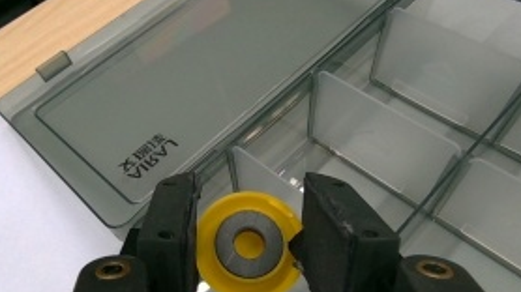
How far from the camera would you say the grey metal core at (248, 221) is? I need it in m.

0.096 m

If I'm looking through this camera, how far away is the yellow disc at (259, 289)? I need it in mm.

93 mm

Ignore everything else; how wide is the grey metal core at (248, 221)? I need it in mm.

16 mm

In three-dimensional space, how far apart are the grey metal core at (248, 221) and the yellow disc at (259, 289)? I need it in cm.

1.6 cm

